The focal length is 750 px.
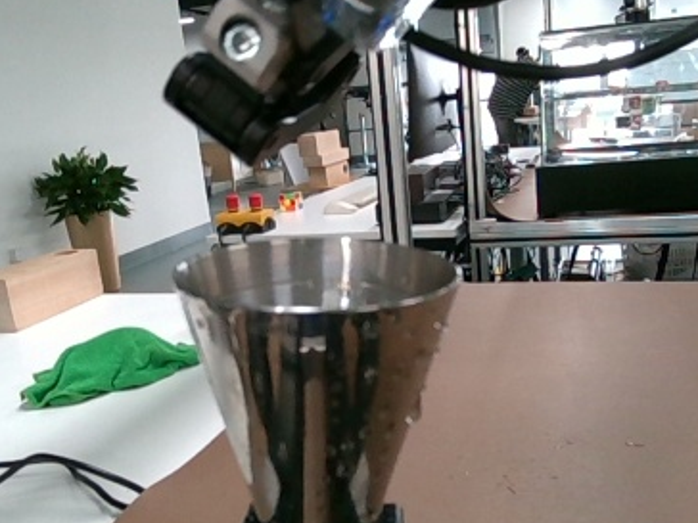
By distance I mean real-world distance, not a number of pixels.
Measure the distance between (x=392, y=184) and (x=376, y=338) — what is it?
44.00 inches

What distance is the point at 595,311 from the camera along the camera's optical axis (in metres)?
1.024

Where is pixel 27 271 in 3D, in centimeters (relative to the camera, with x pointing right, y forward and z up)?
(-55.5, 129.9, -1.7)

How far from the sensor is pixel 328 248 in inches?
5.60

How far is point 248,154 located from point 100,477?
56.3 cm

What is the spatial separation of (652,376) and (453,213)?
4.080 feet

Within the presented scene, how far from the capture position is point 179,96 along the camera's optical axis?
0.202 metres

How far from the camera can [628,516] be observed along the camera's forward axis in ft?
1.742

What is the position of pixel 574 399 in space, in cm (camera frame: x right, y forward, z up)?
(22.9, 74.3, -14.0)

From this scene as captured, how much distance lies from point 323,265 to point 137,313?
120.6 cm

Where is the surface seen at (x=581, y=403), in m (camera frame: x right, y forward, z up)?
(0.233, 0.730, -0.142)

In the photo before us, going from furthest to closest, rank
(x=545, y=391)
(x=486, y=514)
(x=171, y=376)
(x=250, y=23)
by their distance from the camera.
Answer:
(x=171, y=376)
(x=545, y=391)
(x=486, y=514)
(x=250, y=23)

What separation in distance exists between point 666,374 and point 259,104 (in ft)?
2.311

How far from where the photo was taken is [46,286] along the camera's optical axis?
4.329 feet

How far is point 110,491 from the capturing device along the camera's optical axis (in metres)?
0.666

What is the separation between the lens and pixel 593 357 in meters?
0.852

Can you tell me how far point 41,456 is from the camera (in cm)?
72.0

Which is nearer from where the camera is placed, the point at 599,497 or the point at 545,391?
the point at 599,497

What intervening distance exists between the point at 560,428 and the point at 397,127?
0.643 m

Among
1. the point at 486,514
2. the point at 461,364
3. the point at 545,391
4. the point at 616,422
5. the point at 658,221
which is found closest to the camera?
the point at 486,514

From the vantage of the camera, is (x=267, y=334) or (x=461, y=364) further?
(x=461, y=364)

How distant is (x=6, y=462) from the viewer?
718 mm
